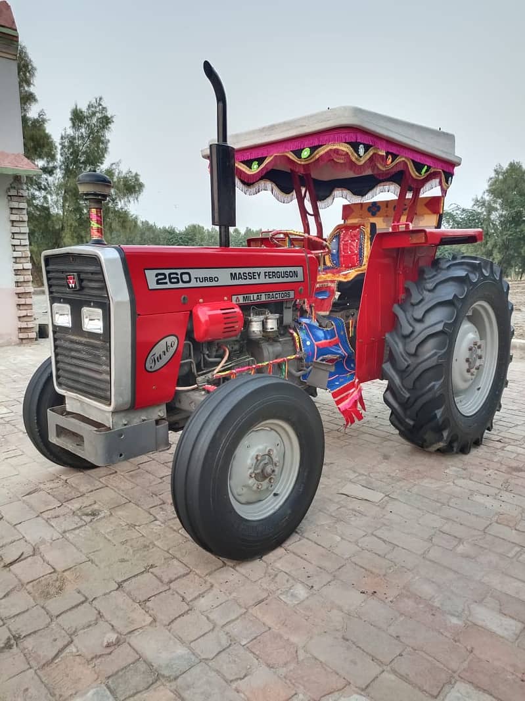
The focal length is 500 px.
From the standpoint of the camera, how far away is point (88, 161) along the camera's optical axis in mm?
21875

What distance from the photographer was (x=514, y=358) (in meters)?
7.05

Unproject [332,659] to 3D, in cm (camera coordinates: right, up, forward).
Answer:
(26, -115, 185)

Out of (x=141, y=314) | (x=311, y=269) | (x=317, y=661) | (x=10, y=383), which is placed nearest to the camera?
(x=317, y=661)

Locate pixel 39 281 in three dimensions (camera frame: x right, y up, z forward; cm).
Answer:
(-936, 291, 2084)

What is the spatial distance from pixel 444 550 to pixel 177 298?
73.9 inches

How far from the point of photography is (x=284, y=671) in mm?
1796

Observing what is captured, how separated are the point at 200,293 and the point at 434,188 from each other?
8.45ft

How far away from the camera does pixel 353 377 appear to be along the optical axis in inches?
148

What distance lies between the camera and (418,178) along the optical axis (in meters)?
3.87

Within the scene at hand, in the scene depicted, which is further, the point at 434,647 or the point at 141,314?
the point at 141,314

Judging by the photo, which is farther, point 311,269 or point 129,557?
point 311,269

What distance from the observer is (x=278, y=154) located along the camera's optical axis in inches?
135

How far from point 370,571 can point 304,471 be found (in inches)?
22.8

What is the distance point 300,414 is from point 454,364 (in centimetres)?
166

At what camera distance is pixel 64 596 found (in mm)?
2219

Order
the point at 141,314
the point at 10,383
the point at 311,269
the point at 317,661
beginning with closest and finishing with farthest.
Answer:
the point at 317,661 < the point at 141,314 < the point at 311,269 < the point at 10,383

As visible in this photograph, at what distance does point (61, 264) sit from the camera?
104 inches

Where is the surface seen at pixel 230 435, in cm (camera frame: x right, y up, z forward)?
(-15, -39, 226)

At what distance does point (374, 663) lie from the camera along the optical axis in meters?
1.83

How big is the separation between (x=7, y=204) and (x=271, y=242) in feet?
21.0

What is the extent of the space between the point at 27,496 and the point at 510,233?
90.6 feet

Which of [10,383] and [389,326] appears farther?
[10,383]
